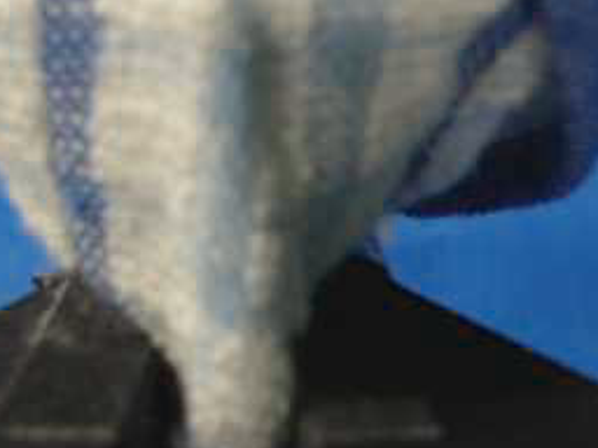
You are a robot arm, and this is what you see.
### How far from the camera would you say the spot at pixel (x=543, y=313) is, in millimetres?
393 mm

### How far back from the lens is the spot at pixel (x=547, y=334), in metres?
0.389 m

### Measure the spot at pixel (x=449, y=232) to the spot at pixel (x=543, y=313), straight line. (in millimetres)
36 mm

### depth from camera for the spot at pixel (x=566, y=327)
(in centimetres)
39.0 cm

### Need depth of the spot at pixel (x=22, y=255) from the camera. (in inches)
16.2 in

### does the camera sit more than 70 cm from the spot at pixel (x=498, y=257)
no

